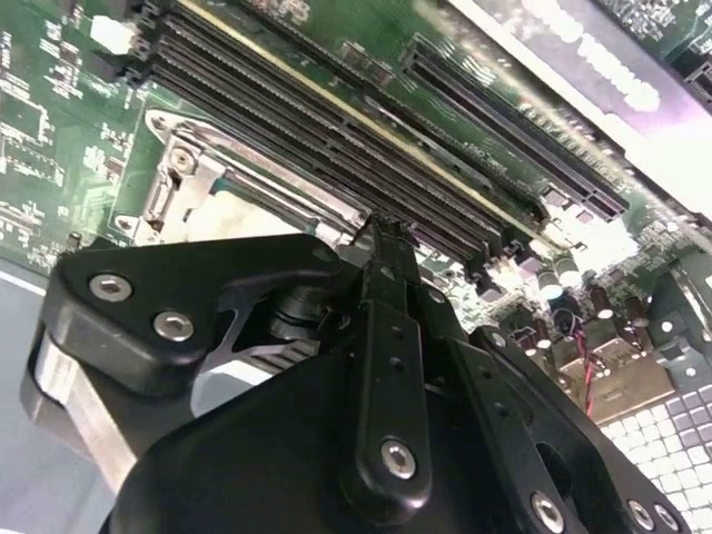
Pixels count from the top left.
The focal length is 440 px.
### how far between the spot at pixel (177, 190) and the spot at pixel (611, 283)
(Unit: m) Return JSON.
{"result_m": 0.177}

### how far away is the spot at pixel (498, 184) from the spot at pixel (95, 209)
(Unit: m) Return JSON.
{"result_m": 0.163}

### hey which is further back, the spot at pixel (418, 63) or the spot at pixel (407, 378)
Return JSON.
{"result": "spot at pixel (418, 63)"}

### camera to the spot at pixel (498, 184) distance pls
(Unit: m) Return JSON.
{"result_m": 0.156}

